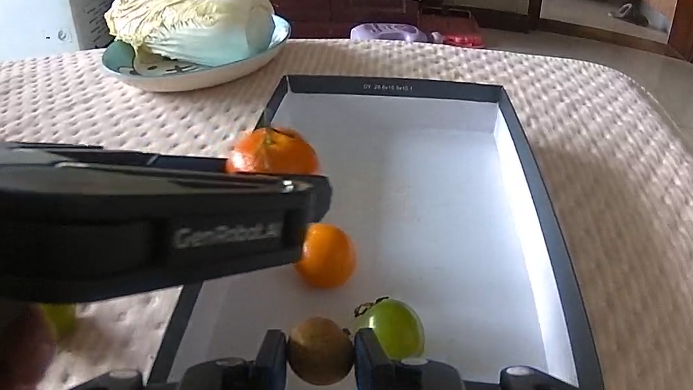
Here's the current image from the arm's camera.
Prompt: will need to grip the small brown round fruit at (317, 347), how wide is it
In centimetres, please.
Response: 2.0

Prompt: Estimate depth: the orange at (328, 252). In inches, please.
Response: 9.3

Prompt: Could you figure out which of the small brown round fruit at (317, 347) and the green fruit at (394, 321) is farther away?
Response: green fruit

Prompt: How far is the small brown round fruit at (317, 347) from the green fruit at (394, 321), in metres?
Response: 0.079

